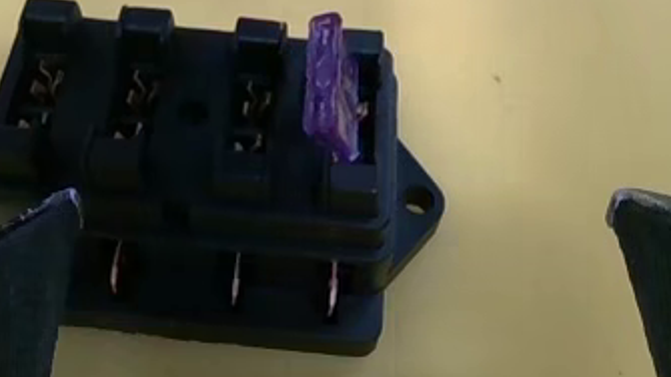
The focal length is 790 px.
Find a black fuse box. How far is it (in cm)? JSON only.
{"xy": [229, 231], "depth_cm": 11.6}
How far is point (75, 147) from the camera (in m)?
0.12
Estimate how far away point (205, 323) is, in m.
0.12
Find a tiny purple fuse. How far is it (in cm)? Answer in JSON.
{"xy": [331, 109], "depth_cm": 11.3}
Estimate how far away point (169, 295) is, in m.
0.12
